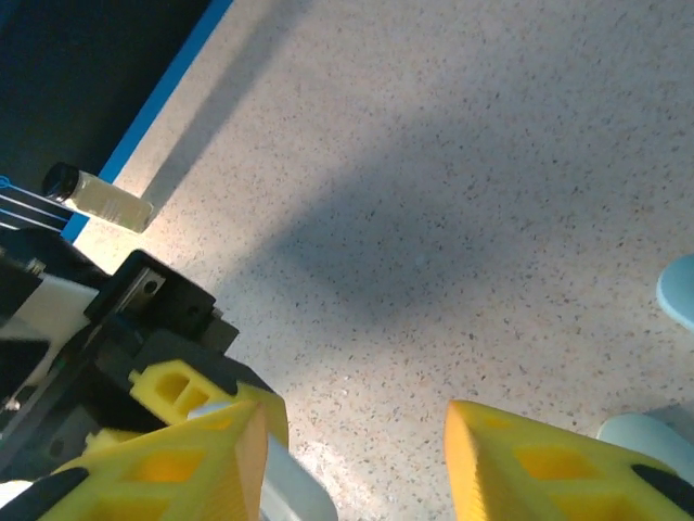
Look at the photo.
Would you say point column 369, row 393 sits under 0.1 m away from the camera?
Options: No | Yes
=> No
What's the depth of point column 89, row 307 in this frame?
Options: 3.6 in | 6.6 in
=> 6.6 in
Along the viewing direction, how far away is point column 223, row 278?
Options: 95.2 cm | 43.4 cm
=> 43.4 cm
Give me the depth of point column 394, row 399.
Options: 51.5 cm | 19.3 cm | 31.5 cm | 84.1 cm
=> 31.5 cm
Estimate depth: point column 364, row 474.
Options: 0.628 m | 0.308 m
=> 0.308 m
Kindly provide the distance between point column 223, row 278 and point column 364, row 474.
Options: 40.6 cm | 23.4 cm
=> 23.4 cm
